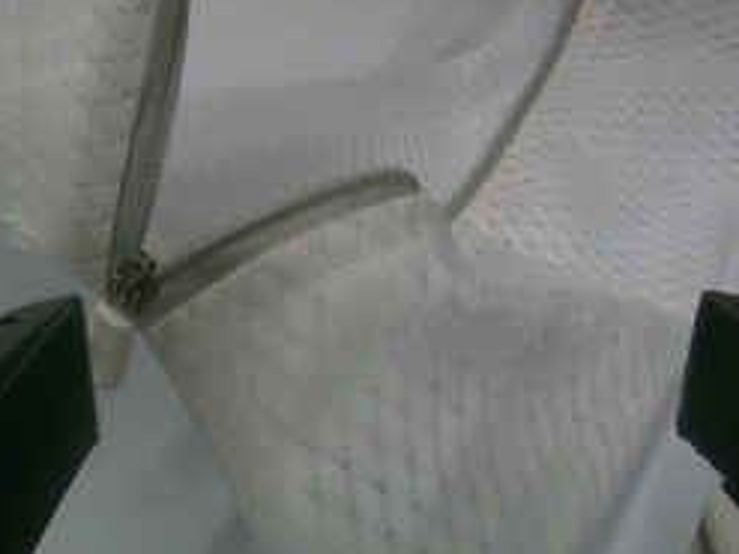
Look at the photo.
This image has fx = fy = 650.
Measured from the camera, the closer of point (399, 139) and point (85, 88) is point (85, 88).
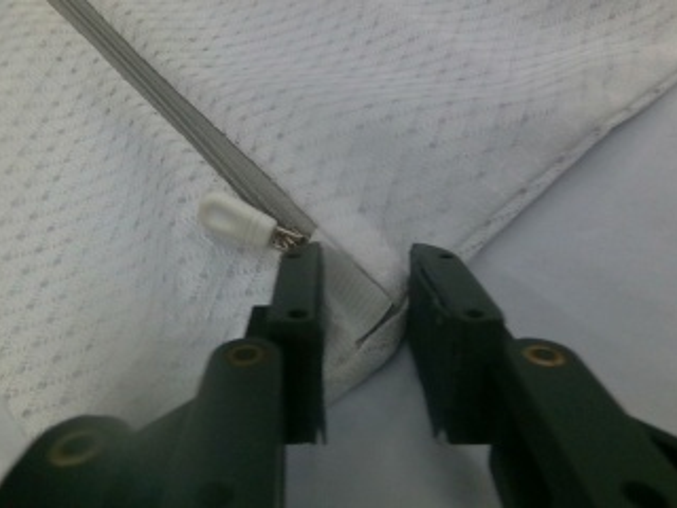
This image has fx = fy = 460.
Measured from the camera, the closer of point (149, 96) and point (646, 180) is point (646, 180).
